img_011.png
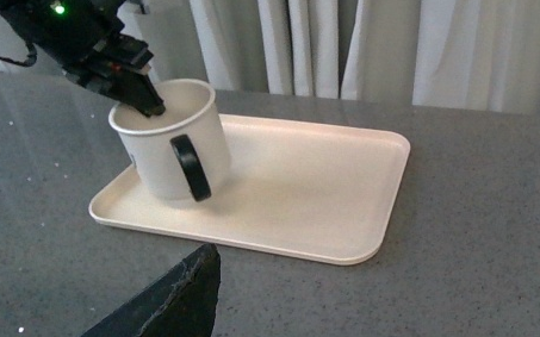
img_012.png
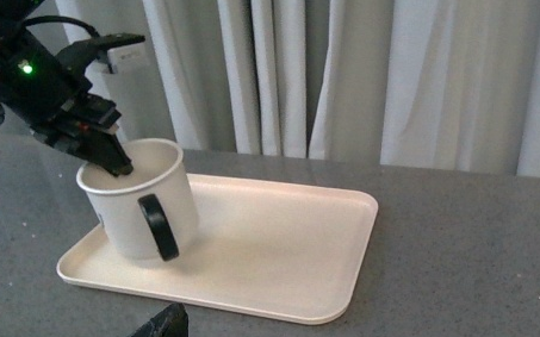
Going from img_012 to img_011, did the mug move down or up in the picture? Up
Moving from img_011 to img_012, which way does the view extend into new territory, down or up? Up
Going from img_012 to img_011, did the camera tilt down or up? Down
